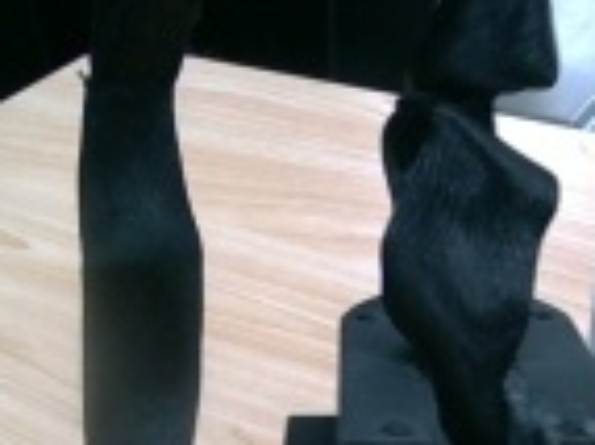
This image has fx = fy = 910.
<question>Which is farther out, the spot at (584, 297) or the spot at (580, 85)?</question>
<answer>the spot at (580, 85)</answer>
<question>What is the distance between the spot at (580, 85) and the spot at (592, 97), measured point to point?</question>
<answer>roughly 2.5 in</answer>
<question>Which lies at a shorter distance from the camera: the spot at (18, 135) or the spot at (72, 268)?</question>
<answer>the spot at (72, 268)</answer>
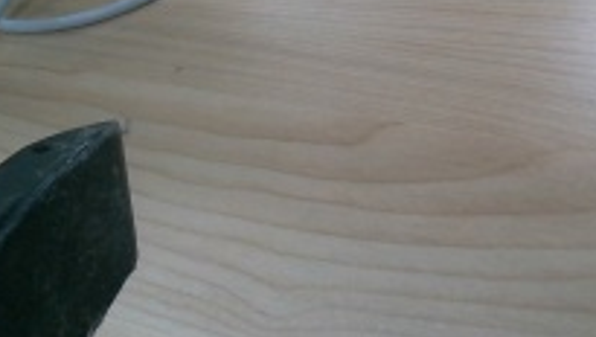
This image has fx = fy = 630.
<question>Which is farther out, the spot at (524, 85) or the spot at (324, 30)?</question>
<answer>the spot at (324, 30)</answer>
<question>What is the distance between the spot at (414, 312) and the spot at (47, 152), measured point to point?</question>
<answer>roughly 4.3 in</answer>
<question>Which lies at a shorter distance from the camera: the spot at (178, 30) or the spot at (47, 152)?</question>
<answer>the spot at (47, 152)</answer>
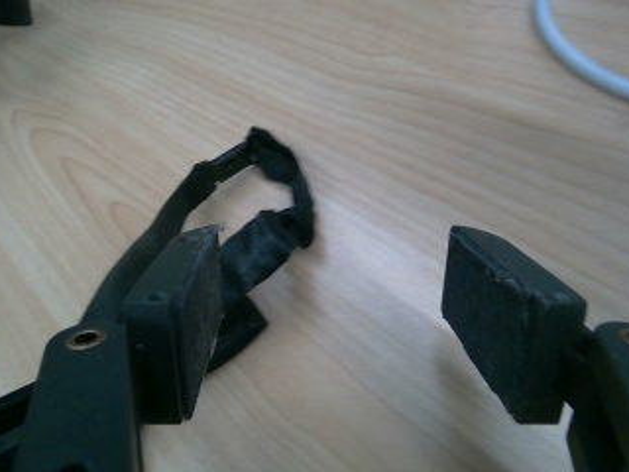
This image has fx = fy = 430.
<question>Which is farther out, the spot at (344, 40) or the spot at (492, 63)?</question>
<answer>the spot at (344, 40)</answer>
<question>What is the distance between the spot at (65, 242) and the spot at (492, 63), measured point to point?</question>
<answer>roughly 7.6 in</answer>
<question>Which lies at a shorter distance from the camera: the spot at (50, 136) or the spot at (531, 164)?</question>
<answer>the spot at (531, 164)</answer>
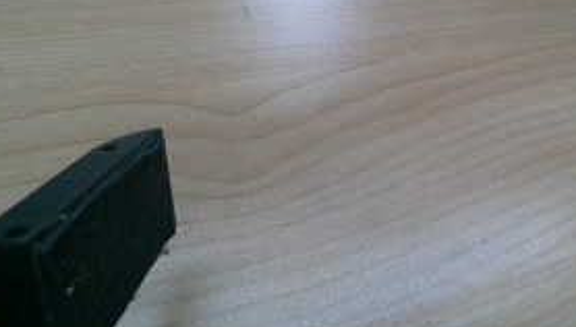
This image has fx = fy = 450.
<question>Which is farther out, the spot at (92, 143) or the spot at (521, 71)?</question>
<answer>the spot at (521, 71)</answer>
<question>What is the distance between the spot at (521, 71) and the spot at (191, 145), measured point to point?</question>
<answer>roughly 4.9 in</answer>
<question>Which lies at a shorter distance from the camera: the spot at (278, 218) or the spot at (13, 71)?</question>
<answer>the spot at (278, 218)</answer>
